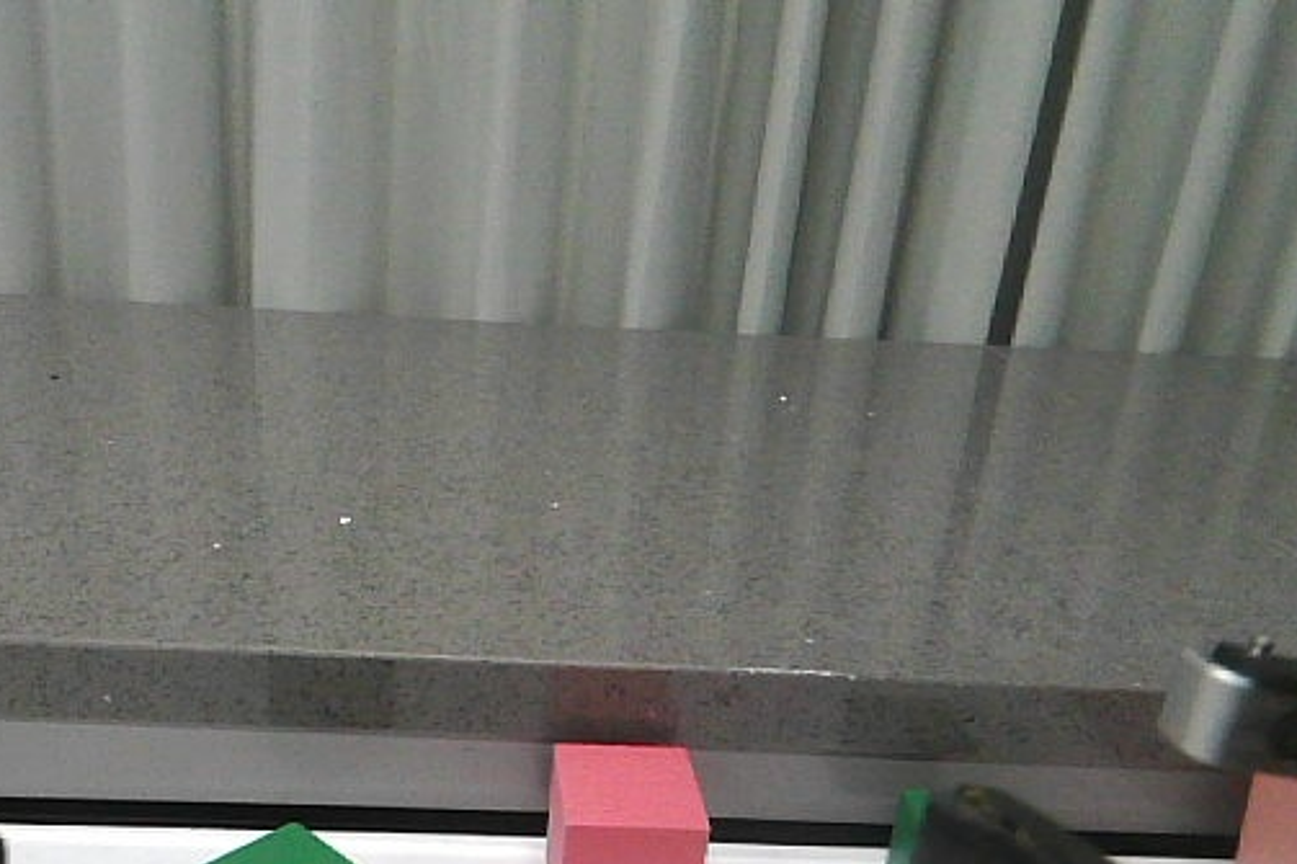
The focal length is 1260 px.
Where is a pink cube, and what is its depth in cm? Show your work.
Location: (625, 805)
Opposite edges: (550, 844), (705, 844)
Span in the image = 705 - 550 = 155 px
True span ≈ 6.2 cm
Depth = focal length · true span / span in the image = 1260 · 6.2 / 155 = 50.4 cm
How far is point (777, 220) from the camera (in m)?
1.076
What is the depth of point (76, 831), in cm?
58.4
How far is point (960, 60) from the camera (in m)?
1.039
